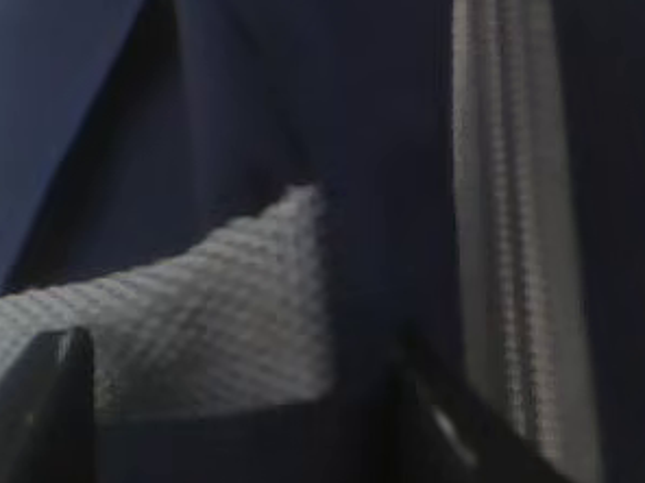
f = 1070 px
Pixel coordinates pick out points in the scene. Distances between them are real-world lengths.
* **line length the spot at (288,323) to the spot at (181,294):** 0.5 in
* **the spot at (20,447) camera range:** 3.5 in
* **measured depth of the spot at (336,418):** 4.3 in
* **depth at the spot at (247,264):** 4.3 in
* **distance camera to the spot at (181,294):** 4.4 in
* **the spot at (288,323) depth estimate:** 4.3 in
